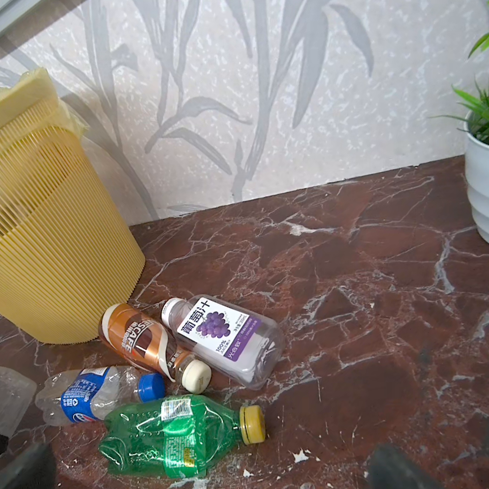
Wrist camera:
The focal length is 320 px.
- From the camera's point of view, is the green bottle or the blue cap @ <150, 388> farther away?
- The blue cap
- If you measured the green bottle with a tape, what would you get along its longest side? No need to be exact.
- 0.16 m
